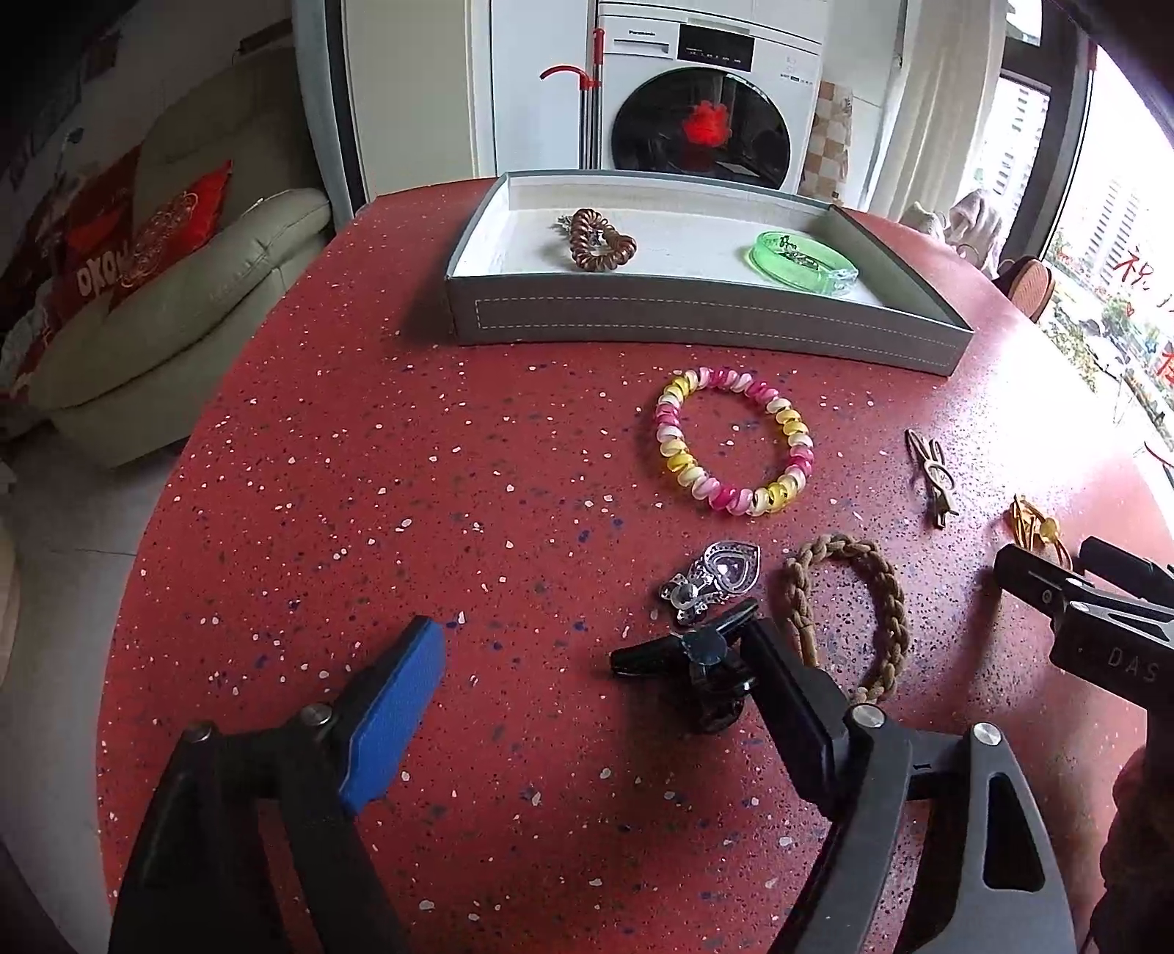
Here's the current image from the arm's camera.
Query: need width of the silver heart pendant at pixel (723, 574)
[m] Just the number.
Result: 0.015
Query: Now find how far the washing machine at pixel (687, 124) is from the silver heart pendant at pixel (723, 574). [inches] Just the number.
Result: 49.7
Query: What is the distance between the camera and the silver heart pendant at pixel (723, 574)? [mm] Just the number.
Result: 130
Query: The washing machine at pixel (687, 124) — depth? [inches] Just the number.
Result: 33.8
